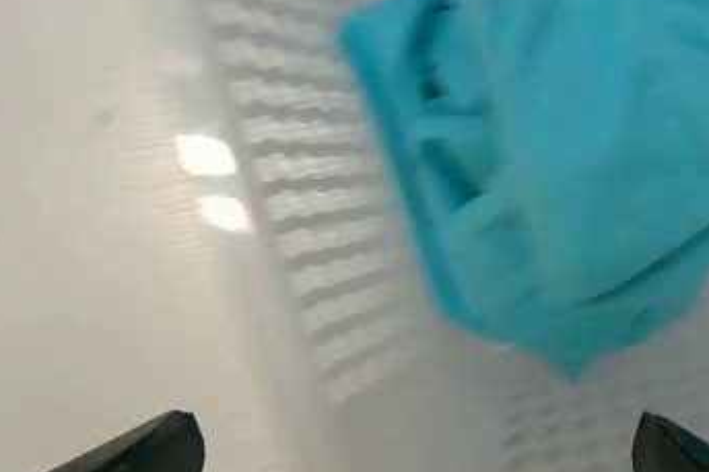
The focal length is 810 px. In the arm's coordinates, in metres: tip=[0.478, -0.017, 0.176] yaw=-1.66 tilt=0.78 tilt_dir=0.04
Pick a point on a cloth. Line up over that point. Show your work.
Cloth: pixel (652, 25)
Spot straight below the gripper: (488, 340)
Error right in the picture ≈ 0.047 m
Error up in the picture ≈ 0.090 m
Picture right, in the arm's axes = (cos(yaw), sin(yaw)) = (cos(-1.66), sin(-1.66)) = (-0.089, -0.996)
Picture up, in the arm's axes = (-sin(yaw), cos(yaw)) = (0.996, -0.089)
Move = error right * picture right + error up * picture up = 0.047 * (-0.089, -0.996) + 0.090 * (0.996, -0.089) = (0.085, -0.055) m
Goal = tip + move = (0.478, -0.017) + (0.085, -0.055) = (0.563, -0.072) m
Length of the move = sqrt(0.085^2 + (-0.055)^2) = 0.101 m
Lined up to begin with (within 0.02 m)? 0.101 >= 0.02, so no
